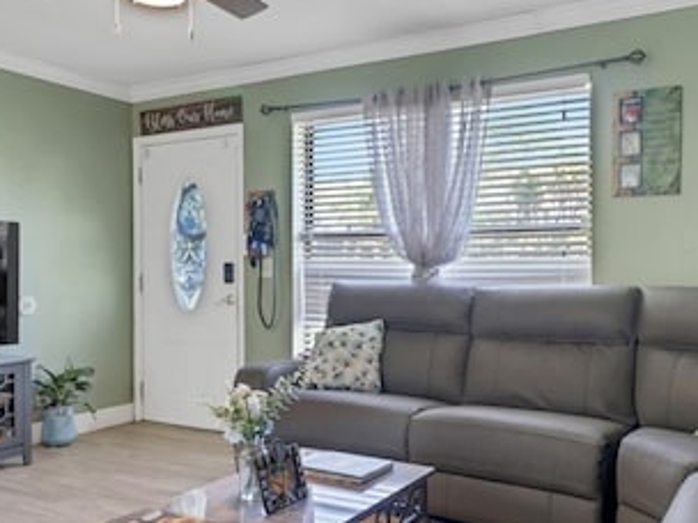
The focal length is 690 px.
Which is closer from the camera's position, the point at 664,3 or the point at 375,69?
the point at 664,3

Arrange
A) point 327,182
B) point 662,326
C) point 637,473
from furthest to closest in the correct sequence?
1. point 327,182
2. point 662,326
3. point 637,473

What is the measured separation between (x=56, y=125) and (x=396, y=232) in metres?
2.51

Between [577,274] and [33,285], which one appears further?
[33,285]

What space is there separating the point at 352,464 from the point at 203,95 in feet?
11.6

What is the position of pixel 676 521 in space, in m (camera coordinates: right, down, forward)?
(0.86, 0.68, 1.72)

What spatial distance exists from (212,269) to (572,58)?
2758mm

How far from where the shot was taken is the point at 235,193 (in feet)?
16.1

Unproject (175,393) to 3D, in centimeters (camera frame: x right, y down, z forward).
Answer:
(-129, 100, 512)

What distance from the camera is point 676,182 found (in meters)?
3.41

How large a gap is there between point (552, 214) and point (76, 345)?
3.35m

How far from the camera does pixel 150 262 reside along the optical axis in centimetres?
530

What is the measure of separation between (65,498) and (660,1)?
12.6 feet

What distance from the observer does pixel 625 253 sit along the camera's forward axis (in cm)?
354

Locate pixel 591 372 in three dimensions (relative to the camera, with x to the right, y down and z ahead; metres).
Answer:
(1.13, 0.52, 3.13)

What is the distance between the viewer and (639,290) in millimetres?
3229

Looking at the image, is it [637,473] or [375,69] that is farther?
[375,69]

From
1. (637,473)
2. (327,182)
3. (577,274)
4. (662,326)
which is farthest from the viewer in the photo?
(327,182)

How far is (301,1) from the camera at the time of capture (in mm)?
3654

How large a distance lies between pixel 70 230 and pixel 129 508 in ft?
7.76

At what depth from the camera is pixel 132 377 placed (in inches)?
209

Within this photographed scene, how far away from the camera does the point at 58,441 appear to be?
4442 millimetres

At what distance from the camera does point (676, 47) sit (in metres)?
3.43
